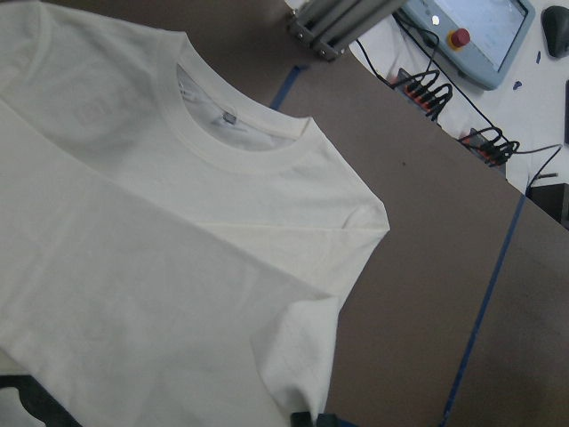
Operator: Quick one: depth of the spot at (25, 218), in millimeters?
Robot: It's about 353 millimeters away.
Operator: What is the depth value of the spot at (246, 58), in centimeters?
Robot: Approximately 44.8 centimeters.
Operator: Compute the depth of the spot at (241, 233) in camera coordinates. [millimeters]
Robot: 435 millimeters or so.
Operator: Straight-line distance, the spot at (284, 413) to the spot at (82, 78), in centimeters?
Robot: My estimate is 34.1 centimeters.
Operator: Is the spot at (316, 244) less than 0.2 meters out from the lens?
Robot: No
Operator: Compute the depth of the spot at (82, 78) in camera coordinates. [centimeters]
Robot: The spot at (82, 78) sits about 37.8 centimeters away.
